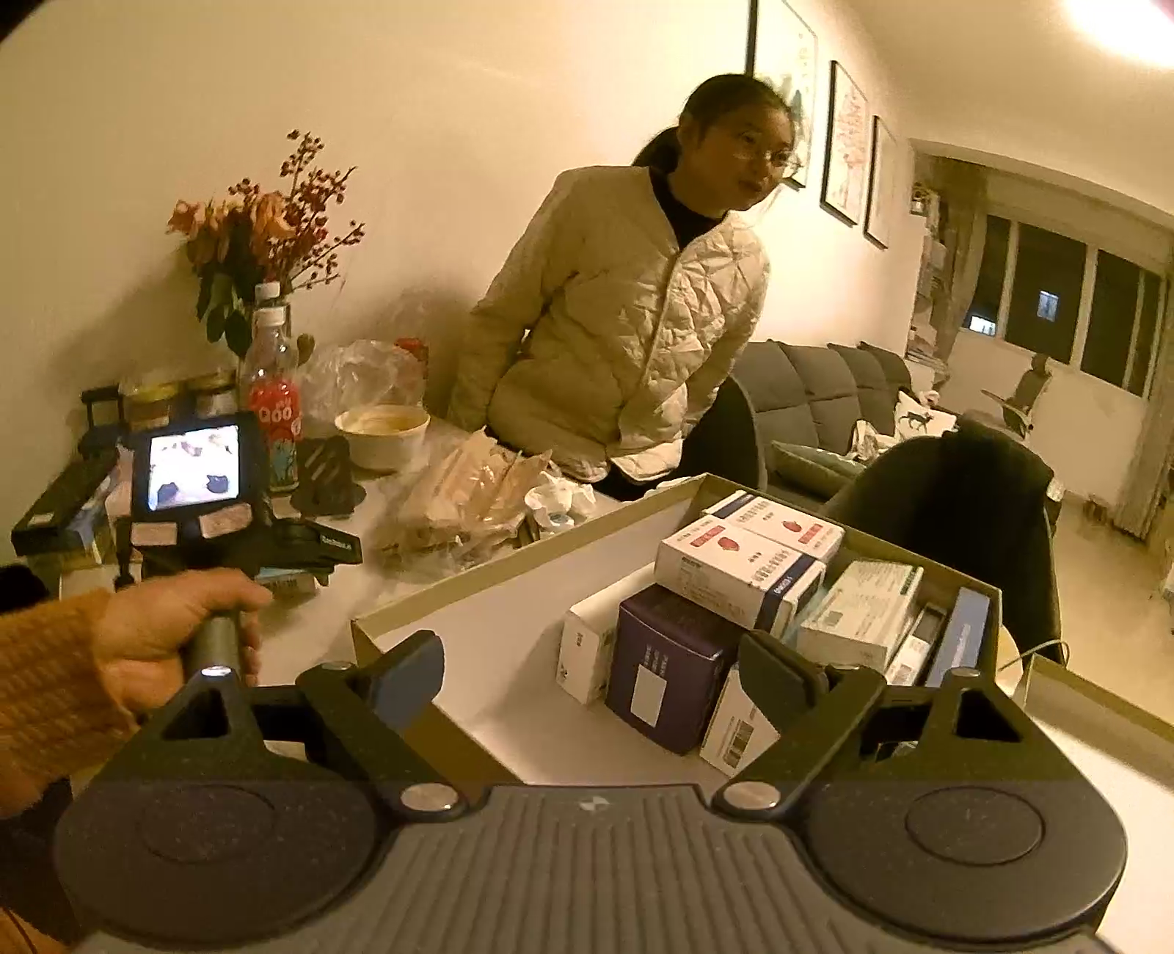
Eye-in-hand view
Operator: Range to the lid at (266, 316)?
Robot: Around 19.1 inches.
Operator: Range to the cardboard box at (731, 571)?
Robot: Around 11.7 inches.
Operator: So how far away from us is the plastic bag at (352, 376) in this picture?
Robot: Around 25.2 inches.
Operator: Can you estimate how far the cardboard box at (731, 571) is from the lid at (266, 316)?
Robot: Around 20.6 inches.
